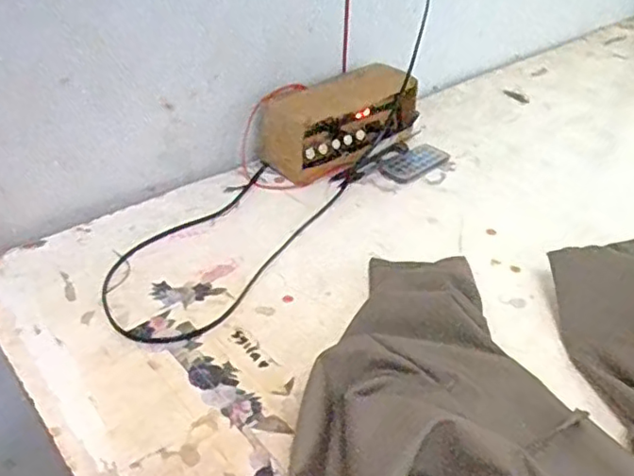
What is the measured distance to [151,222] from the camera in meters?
0.61

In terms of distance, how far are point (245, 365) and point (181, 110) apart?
29.4cm

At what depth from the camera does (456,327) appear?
0.47m

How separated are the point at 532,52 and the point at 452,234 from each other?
1.654 feet

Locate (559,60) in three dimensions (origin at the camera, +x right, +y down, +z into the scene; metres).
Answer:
(0.375, -0.273, 0.953)

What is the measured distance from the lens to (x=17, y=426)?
69.5cm

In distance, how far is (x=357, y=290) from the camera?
1.747 feet

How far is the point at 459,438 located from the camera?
347 mm

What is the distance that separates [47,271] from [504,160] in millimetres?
500

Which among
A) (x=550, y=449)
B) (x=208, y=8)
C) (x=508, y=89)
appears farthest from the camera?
(x=508, y=89)

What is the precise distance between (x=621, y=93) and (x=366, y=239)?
50.9cm

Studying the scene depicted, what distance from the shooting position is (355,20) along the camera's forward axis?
0.72m

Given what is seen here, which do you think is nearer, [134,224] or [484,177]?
[134,224]

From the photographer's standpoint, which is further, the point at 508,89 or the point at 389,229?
the point at 508,89

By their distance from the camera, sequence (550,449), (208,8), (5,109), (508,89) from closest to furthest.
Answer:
(550,449), (5,109), (208,8), (508,89)

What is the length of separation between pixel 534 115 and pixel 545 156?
10.8cm

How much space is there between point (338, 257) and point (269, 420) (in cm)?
18.5

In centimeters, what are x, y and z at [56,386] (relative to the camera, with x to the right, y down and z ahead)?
(-19.0, 10.8, 45.0)

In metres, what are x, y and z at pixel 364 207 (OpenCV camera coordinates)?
(0.049, -0.031, 0.629)

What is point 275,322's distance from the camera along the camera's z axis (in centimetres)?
50.7

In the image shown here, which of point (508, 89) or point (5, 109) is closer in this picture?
point (5, 109)

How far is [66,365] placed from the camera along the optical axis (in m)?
0.47

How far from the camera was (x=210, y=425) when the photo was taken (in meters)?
0.42
